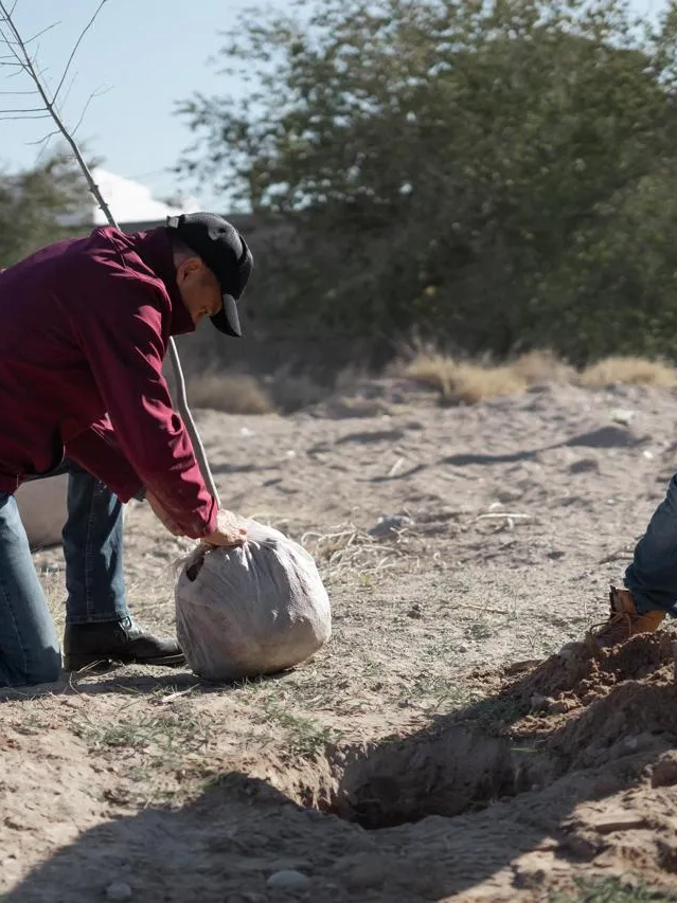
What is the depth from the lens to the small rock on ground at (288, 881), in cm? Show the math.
Edge pixels: (266, 880), (310, 880)
Actual span parallel to the image plane ≈ 9.4 cm
Apparent span = 310 - 266 = 44 px
Focal length ≈ 1320 px
Depth = focal length · actual span / apparent span = 1320 · 9.4 / 44 = 282.0 cm
